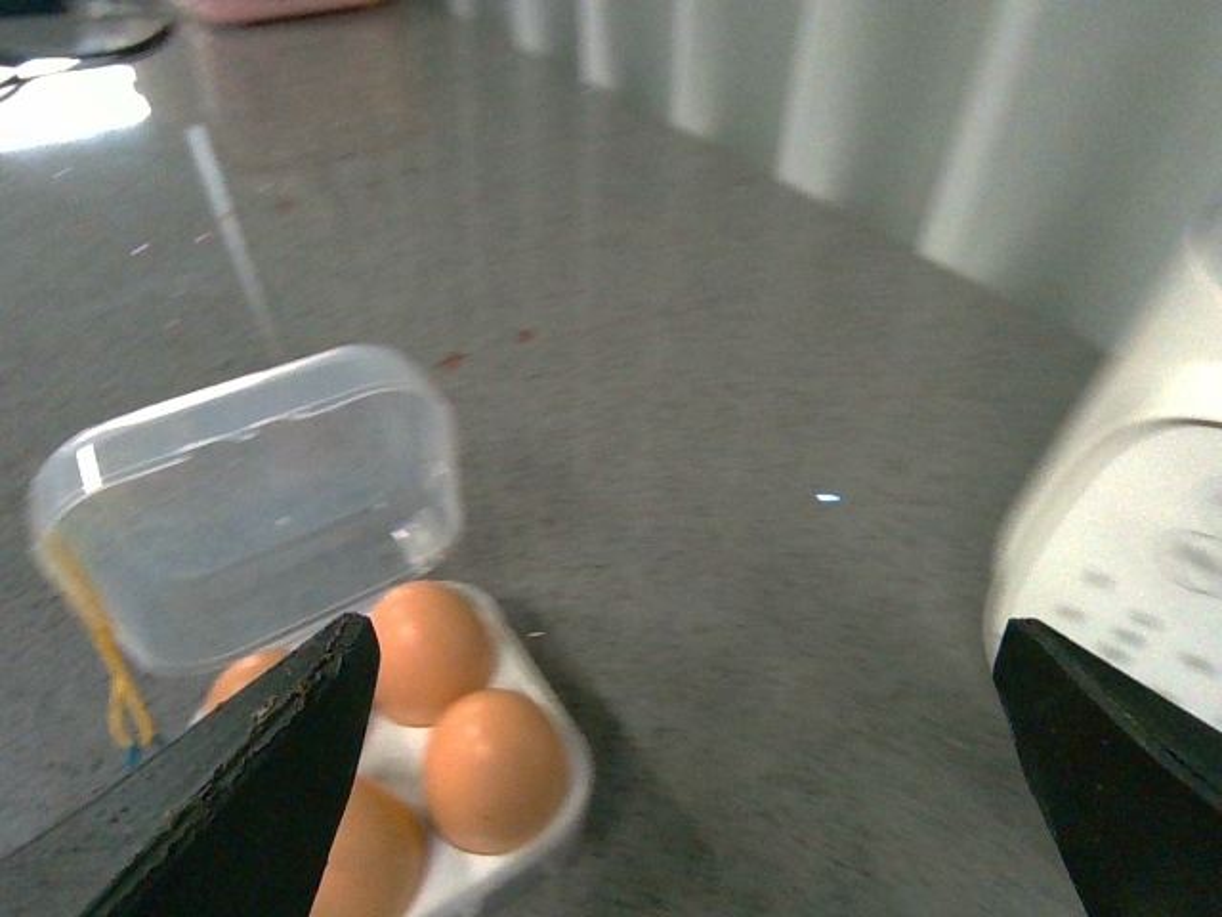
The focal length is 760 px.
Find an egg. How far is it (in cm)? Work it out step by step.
Pixel: (493, 755)
Edges: (496, 690), (496, 853)
Apparent size = 853 − 690 = 163 px
True size ≈ 4.2 cm
Depth = focal length × true size / apparent size = 760 × 4.2 / 163 = 19.6 cm
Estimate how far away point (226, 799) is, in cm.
7.0
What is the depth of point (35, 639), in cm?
28.8
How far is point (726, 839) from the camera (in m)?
0.239
